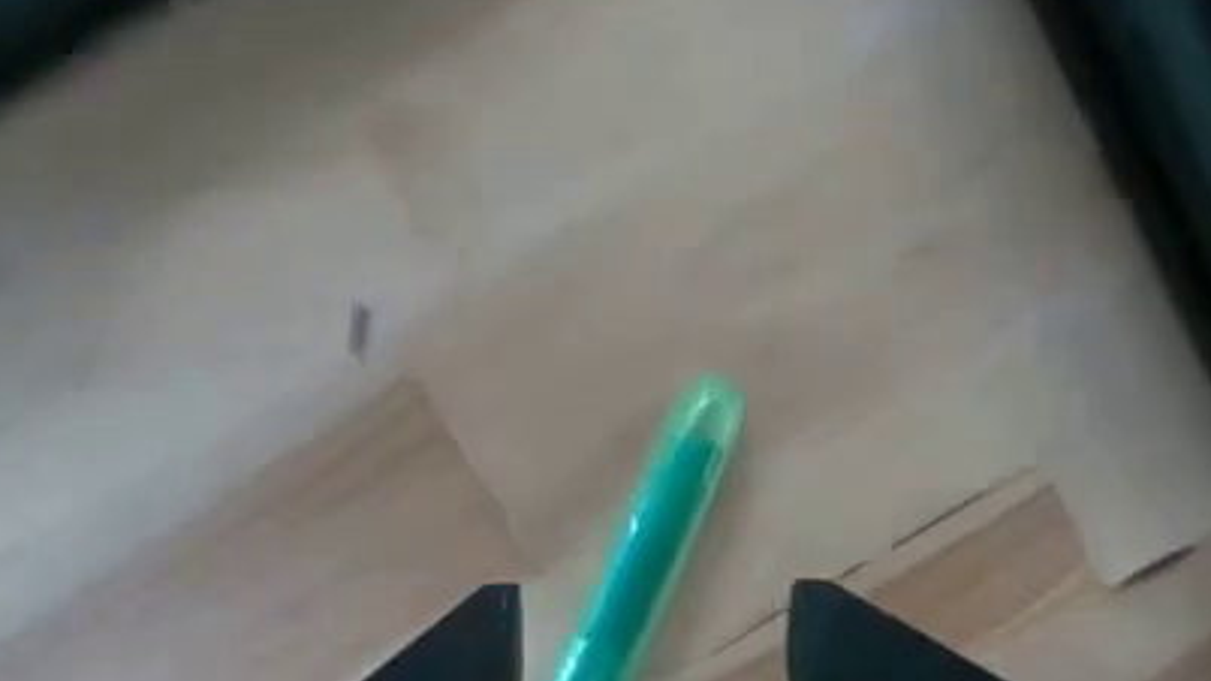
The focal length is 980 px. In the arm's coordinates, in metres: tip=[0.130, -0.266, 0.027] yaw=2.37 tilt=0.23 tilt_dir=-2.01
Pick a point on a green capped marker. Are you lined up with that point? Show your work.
Green capped marker: at (619, 610)
Spot straight below the gripper: (657, 544)
Error right in the image ≈ -0.006 m
Error up in the image ≈ -0.010 m
Image right, in the arm's axes = (cos(yaw), sin(yaw)) = (cos(2.37), sin(2.37)) = (-0.717, 0.697)
Image up, in the arm's axes = (-sin(yaw), cos(yaw)) = (-0.697, -0.717)
Move = error right × image right + error up × image up = -0.006 × (-0.717, 0.697) + (-0.010) × (-0.697, -0.717) = (0.011, 0.003) m
Goal = tip + move = (0.130, -0.266) + (0.011, 0.003) = (0.141, -0.263) m
Length of the move = √(0.011² + 0.003²) = 0.011 m
Lined up (within 0.02 m)? 0.011 < 0.02, so yes
